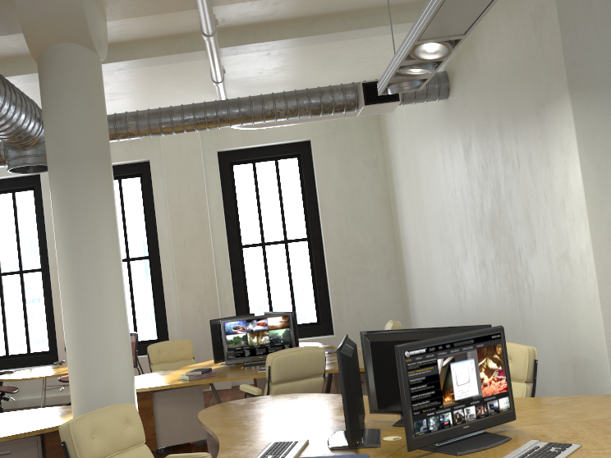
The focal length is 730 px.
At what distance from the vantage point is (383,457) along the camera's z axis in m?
3.66

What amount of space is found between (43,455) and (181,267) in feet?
20.4

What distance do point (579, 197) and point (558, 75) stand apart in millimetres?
900

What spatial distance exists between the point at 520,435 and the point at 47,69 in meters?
4.24

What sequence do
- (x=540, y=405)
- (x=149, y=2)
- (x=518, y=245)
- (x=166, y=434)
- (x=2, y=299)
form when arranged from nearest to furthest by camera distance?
(x=540, y=405) → (x=149, y=2) → (x=518, y=245) → (x=166, y=434) → (x=2, y=299)

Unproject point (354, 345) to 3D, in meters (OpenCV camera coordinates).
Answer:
(0.28, 0.68, 4.33)

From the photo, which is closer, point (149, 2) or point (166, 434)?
point (149, 2)

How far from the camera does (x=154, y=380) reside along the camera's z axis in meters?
7.66

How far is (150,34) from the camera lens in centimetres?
771

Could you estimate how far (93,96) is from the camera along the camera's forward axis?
564cm

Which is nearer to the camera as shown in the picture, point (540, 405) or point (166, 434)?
point (540, 405)

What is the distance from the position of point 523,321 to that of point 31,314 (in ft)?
45.1

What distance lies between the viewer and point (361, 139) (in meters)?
12.4

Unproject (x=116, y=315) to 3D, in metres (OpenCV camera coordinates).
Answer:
(-1.47, 0.68, 5.53)

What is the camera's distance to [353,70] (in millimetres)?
10351

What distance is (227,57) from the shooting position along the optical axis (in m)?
8.90

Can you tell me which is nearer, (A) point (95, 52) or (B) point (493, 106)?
(A) point (95, 52)

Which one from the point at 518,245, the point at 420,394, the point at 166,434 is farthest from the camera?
the point at 166,434

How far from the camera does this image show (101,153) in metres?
5.63

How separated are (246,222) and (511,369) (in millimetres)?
14623

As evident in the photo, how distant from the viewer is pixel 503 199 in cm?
707

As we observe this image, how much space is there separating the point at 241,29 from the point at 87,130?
3019mm

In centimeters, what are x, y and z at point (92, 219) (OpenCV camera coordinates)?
(-165, -8, 550)
